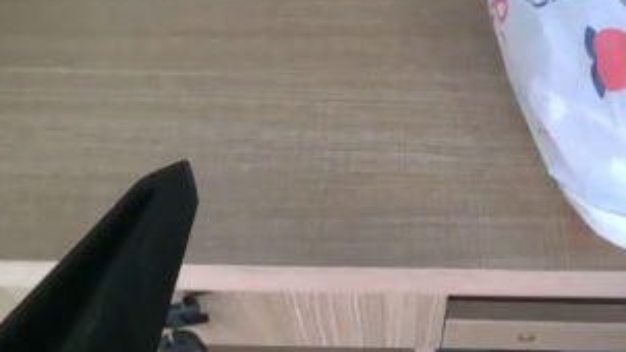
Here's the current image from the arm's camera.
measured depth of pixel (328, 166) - 0.35 m
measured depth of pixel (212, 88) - 0.39 m
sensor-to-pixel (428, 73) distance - 0.38 m
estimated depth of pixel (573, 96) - 0.28 m
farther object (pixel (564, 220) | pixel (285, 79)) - Pixel (285, 79)
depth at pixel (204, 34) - 0.41 m
